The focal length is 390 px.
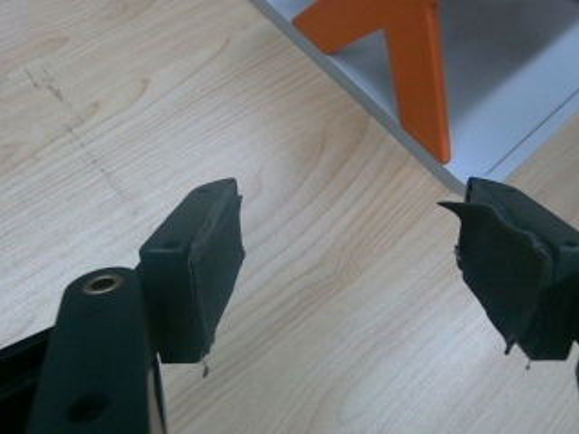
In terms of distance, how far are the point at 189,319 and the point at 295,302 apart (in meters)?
0.128

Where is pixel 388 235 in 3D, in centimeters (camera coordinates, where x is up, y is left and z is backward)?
(-1.1, -5.7, -22.4)

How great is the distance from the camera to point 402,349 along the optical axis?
0.650 ft

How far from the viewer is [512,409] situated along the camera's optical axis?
0.189 metres

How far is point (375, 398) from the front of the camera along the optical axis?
188mm

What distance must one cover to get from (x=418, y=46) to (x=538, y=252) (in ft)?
0.515

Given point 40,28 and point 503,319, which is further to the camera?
point 40,28

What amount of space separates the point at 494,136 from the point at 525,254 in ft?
0.679

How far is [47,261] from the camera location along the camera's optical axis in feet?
0.676

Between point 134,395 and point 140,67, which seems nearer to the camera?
point 134,395

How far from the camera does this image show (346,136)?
0.820ft

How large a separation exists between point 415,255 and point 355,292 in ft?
0.138

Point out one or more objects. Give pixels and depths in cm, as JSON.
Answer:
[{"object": "white base plate", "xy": [541, 55], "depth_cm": 28.4}]

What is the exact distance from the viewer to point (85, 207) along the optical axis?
219 mm

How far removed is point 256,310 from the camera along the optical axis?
0.664ft

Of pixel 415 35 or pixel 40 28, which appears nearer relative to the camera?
pixel 415 35

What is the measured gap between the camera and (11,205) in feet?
0.713

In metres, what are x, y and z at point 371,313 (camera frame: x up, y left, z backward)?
(-0.051, -0.044, -0.205)
